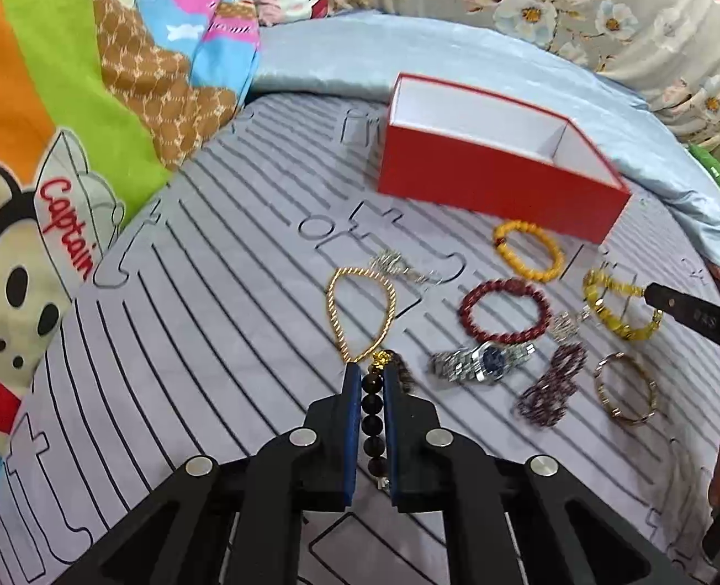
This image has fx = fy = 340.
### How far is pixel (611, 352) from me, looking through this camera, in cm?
It's 20.0 cm away.

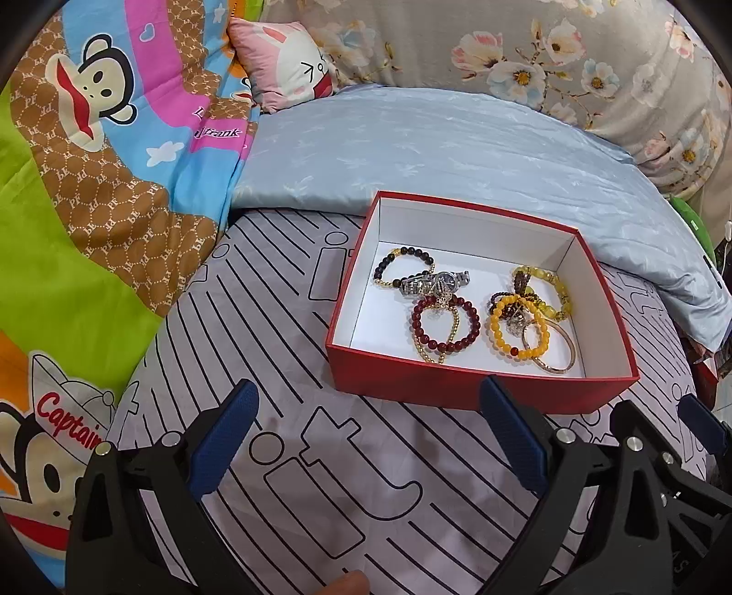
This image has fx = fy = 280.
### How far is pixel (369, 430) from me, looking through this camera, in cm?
It's 18.3 cm away.

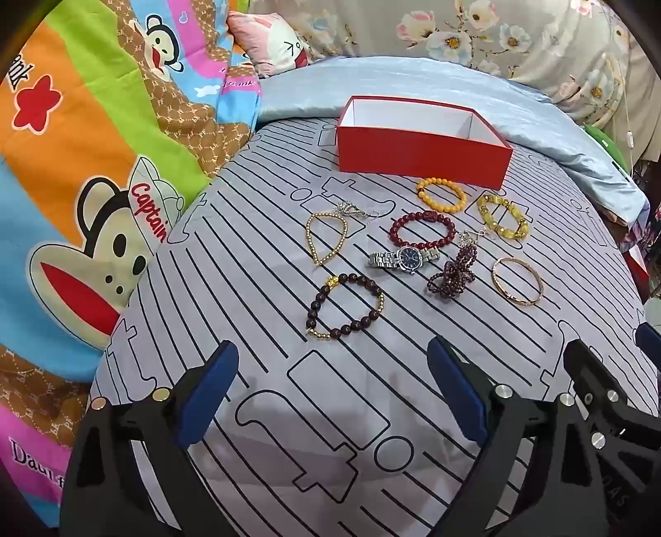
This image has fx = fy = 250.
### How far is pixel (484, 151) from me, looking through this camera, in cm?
It's 24.9 cm away.

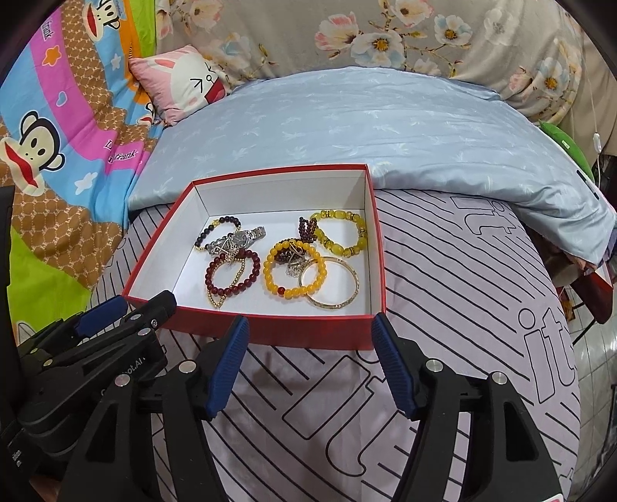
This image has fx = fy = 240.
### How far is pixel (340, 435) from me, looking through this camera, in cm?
It's 14.7 cm away.

